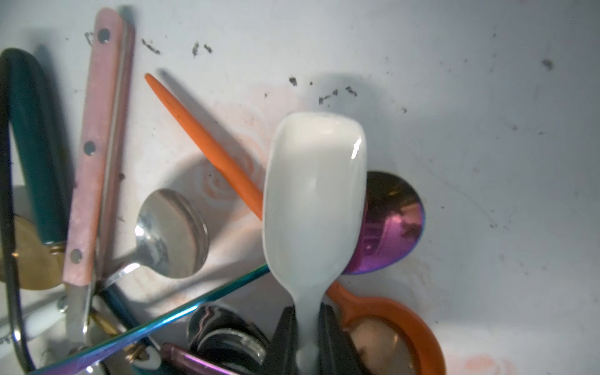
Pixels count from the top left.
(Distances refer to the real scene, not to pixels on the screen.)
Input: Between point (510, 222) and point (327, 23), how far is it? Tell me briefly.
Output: About 11.6 centimeters, straight-line.
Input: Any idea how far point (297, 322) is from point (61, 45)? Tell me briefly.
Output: Best guess: 16.4 centimeters.
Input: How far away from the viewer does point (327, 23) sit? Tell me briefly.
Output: Somewhere near 9.4 centimeters.
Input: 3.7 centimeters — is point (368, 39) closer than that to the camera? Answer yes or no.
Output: no
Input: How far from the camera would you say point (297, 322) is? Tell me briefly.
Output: 8.1 centimeters from the camera.
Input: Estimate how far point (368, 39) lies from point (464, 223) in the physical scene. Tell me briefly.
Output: Around 8.8 centimeters, point to point.
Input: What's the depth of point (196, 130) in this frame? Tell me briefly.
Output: Roughly 9.6 centimeters from the viewpoint.
